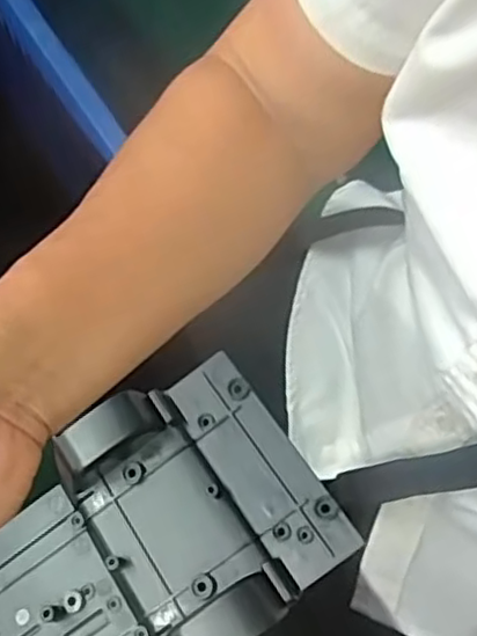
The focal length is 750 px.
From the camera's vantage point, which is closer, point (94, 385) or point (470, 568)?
point (94, 385)

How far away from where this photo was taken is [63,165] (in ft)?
3.87

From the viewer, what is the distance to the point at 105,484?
8.72 inches

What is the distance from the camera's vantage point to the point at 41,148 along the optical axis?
1.15 m

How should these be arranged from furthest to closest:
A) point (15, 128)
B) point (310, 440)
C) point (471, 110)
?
point (15, 128) > point (310, 440) > point (471, 110)

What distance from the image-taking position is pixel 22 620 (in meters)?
0.22

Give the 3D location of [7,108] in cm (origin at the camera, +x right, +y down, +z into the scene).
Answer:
(-33.6, -29.9, 108.2)

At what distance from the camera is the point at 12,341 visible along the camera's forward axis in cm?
26.4

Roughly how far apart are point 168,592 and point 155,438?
0.04m

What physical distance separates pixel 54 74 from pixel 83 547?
2.426ft

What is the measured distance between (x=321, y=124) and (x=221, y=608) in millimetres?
224

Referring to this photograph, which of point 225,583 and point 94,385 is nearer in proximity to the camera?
point 225,583

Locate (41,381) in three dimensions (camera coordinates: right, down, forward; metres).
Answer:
(-0.074, 0.024, 0.271)

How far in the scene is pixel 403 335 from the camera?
0.48 m

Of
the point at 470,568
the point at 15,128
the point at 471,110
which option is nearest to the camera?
the point at 471,110

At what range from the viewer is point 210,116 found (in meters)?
0.33

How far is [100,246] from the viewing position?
0.29 metres

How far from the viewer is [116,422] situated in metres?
0.22

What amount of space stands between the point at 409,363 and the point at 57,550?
0.31 metres

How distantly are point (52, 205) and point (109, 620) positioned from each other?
1047mm

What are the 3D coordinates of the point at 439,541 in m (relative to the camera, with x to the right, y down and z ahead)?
(0.125, 0.142, 0.471)

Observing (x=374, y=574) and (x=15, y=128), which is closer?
(x=374, y=574)
